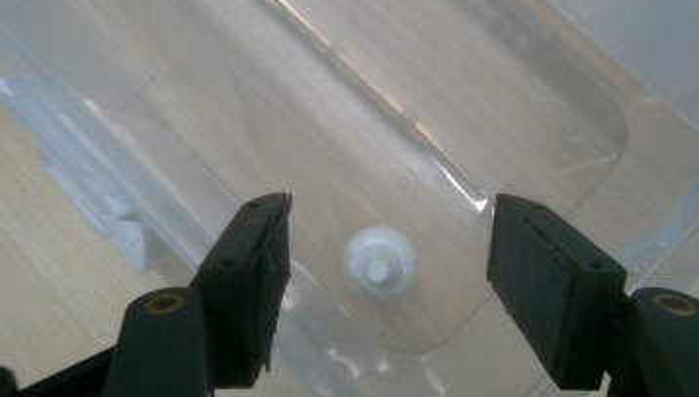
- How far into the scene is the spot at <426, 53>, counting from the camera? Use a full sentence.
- From the lens, the spot at <426, 53> is about 22.7 cm away.
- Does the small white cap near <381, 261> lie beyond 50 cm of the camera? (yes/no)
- No.
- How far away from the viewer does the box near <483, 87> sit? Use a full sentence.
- Looking through the camera, the box near <483, 87> is about 22.4 cm away.
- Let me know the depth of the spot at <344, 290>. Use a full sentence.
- The spot at <344, 290> is at a depth of 22.1 cm.
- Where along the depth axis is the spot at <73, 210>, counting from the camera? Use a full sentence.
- From the viewpoint of this photo, the spot at <73, 210> is 23.4 cm away.
